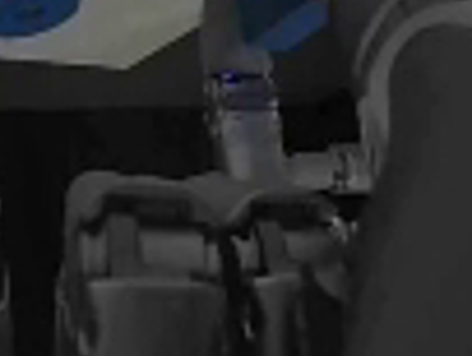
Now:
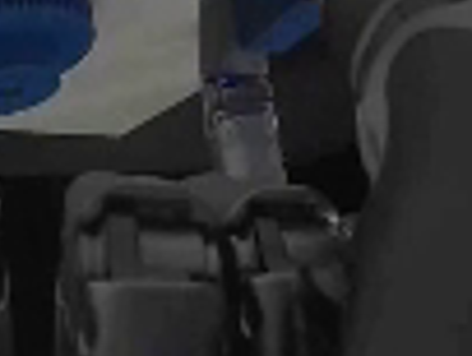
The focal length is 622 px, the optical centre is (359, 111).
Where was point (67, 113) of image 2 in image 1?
[81, 42]
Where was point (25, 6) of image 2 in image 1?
out of view
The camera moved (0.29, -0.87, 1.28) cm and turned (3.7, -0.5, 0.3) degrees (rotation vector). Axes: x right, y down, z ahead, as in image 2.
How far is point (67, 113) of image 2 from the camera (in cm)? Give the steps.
In image 1: (81, 42)
Lens distortion: too large to triangulate
Estimated depth ≈ 28.3 cm
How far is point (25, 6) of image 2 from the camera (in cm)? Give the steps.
In image 1: out of view, so can't triangulate
Estimated depth ≈ 16.3 cm
